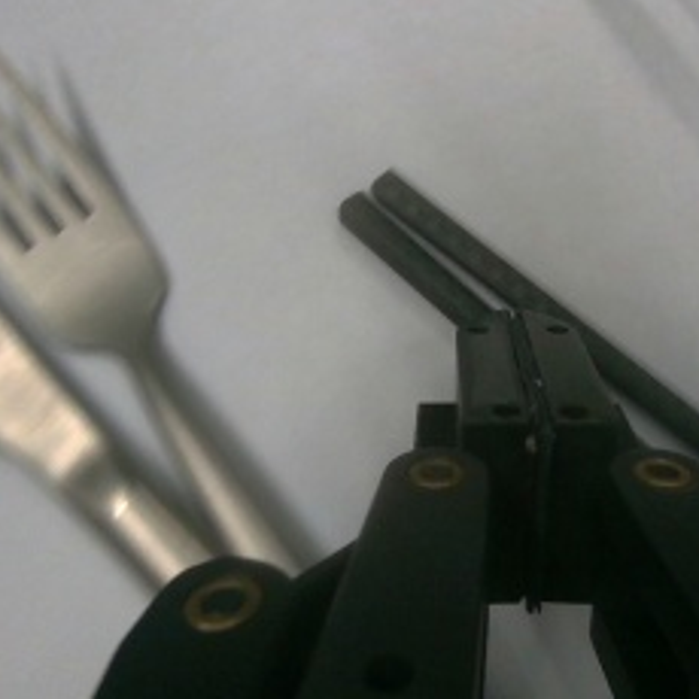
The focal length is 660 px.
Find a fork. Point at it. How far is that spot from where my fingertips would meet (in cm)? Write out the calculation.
Where the fingertips would meet: pixel (498, 372), depth ~ 11.2 cm
Fork: pixel (37, 196), depth ~ 12.3 cm
Forward = object depth - fingertip depth = 12.3 - 11.2 = 1.1 cm
Right of the fingertips ~ -8.5 cm
Down from the fingertips ~ -3.2 cm
Total distance = sqrt(forward**2 + right**2 + down**2) = sqrt(1.1**2 + (-8.5)**2 + (-3.2)**2) = 9.1 cm
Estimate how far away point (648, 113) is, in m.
0.135
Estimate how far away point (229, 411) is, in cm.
11.2
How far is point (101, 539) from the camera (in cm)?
10.0
